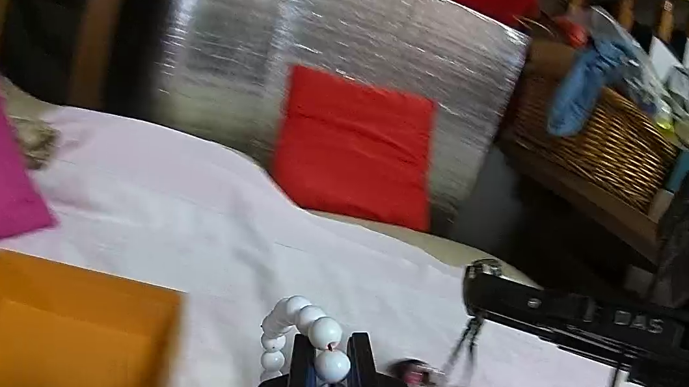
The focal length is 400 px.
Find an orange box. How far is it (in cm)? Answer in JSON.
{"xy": [45, 366], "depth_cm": 26.1}
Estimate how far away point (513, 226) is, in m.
1.269
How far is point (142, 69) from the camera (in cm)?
94.5
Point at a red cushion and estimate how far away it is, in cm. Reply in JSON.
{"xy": [352, 152], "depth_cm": 92.5}
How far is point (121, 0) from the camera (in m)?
0.722
